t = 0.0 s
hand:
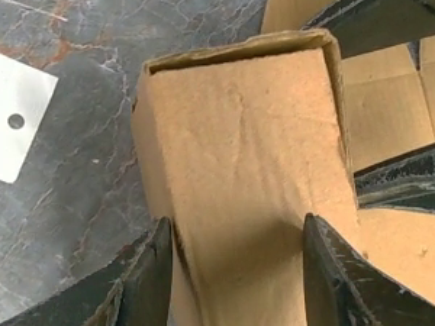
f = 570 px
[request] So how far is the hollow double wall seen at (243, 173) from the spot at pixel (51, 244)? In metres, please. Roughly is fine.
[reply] roughly 0.10 metres
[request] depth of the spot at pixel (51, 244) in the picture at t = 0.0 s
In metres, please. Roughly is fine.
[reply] It's roughly 0.22 metres from the lens.
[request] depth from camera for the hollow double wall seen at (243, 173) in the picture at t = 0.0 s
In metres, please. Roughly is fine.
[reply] It's roughly 0.15 metres from the lens.
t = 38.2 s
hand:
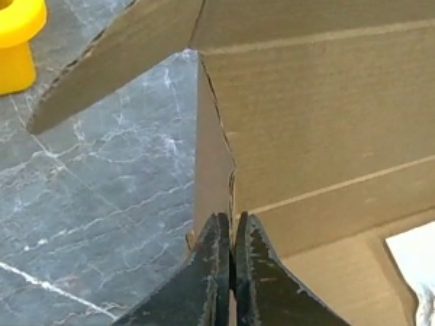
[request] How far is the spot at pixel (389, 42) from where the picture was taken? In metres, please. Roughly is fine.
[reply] It's 0.14 metres away.
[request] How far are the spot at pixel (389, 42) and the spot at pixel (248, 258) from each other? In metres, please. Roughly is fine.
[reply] I get 0.06 metres.
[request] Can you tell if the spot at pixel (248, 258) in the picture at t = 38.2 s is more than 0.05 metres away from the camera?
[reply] yes
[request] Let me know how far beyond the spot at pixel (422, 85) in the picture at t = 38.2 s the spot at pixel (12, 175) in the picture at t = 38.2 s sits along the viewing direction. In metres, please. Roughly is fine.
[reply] About 0.11 metres.
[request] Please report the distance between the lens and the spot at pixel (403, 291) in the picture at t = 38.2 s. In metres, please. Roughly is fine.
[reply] It's roughly 0.25 metres from the lens.
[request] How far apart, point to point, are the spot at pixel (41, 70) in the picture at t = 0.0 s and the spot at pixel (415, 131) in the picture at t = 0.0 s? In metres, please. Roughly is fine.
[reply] ~0.17 metres
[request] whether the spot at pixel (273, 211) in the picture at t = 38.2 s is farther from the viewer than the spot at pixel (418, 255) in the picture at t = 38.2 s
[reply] no
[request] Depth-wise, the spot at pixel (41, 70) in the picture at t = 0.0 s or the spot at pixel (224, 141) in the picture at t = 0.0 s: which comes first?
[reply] The spot at pixel (224, 141) in the picture at t = 0.0 s sits closer.
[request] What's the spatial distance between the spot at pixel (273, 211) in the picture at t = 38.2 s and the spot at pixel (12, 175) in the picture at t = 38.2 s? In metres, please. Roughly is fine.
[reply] Roughly 0.13 metres in a straight line.
